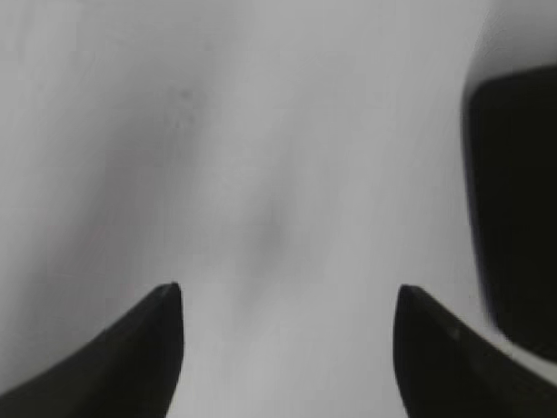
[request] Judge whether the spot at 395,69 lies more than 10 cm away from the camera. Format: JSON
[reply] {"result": true}
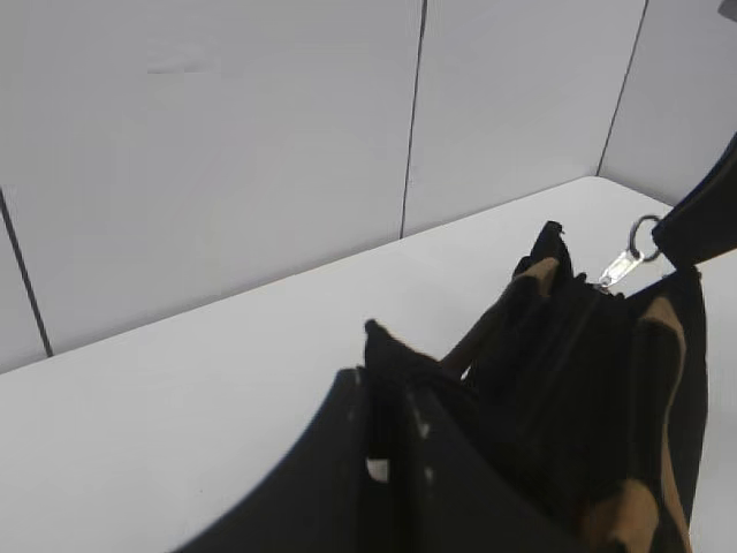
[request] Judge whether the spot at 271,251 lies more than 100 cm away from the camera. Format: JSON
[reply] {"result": false}
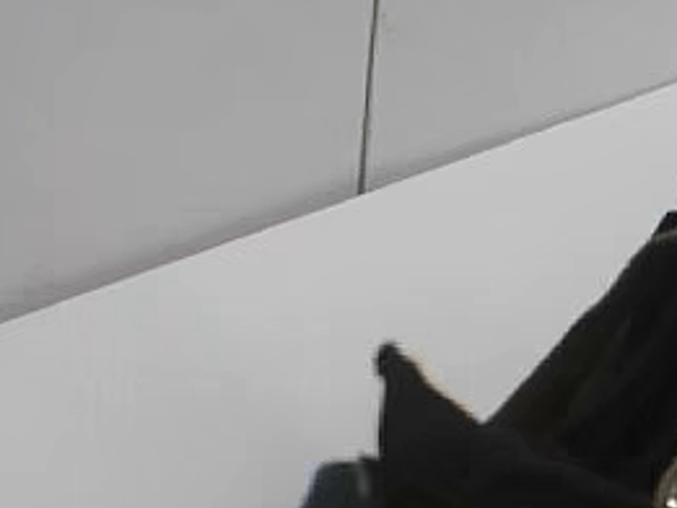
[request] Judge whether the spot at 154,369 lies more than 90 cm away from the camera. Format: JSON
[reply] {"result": false}
